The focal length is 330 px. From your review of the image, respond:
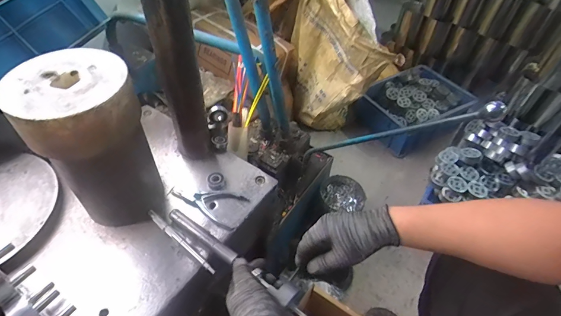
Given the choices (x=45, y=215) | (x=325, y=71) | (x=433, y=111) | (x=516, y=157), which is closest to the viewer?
(x=45, y=215)

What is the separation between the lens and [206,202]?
602 mm

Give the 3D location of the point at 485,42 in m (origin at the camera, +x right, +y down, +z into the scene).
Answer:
(0.956, -0.538, 1.558)

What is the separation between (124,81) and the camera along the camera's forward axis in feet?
1.39

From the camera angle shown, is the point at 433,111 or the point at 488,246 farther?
the point at 433,111

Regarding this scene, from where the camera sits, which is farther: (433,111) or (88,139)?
(433,111)

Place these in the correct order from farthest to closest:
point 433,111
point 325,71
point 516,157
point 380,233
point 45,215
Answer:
point 433,111
point 325,71
point 516,157
point 45,215
point 380,233

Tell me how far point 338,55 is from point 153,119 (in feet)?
2.18

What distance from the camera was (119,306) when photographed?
0.49 metres

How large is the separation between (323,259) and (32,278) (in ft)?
1.43

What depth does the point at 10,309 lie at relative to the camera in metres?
0.38

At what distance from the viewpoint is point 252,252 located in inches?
30.19

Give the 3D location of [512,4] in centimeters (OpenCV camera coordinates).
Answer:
(89.0, -58.8, 128.1)

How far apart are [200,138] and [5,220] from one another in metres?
0.34

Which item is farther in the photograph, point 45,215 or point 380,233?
point 45,215

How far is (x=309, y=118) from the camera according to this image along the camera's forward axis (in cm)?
131.3

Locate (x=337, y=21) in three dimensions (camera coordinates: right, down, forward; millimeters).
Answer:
(177, -420, 1031)

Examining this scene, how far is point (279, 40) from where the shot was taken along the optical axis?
1.25 meters

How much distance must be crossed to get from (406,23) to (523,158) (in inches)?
37.47

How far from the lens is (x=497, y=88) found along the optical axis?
126.4 cm

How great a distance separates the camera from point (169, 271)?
52.1cm

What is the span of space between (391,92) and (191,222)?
110.1 centimetres

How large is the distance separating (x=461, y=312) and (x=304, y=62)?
96.3 centimetres
